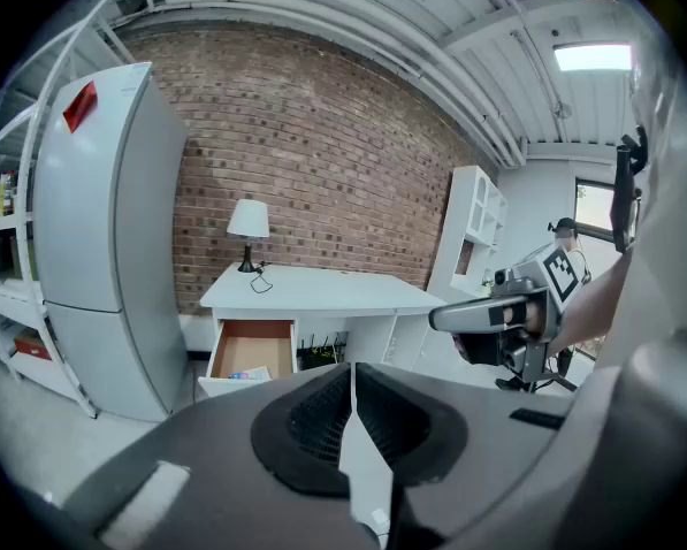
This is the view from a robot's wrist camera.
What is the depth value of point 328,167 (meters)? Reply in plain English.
From where the picture was taken, point 328,167 is about 1.090 meters away.
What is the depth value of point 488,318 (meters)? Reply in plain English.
From where the picture was taken, point 488,318 is about 0.143 meters away.
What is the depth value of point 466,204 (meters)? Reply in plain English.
From where the picture was taken, point 466,204 is about 1.374 meters away.
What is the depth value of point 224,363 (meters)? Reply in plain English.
From where the picture was taken, point 224,363 is about 0.575 meters away.
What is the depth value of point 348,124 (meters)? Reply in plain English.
From where the picture was taken, point 348,124 is about 1.037 meters away.
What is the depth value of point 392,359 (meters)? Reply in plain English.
From where the picture was taken, point 392,359 is about 1.310 meters away.
